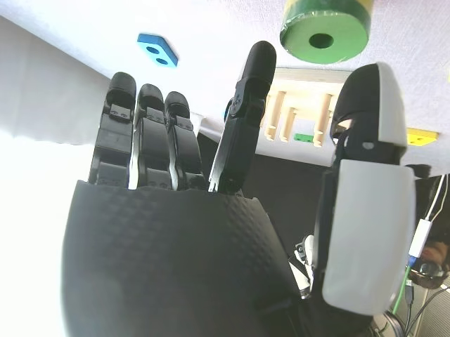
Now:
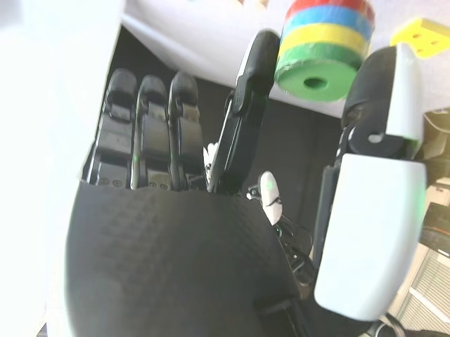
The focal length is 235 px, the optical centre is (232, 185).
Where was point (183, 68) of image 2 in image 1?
hidden
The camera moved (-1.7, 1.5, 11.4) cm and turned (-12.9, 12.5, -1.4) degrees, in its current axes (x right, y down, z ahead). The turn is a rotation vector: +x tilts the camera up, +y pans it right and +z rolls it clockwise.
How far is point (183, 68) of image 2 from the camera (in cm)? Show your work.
In image 1: hidden, so can't triangulate
Depth ≈ 66.6 cm
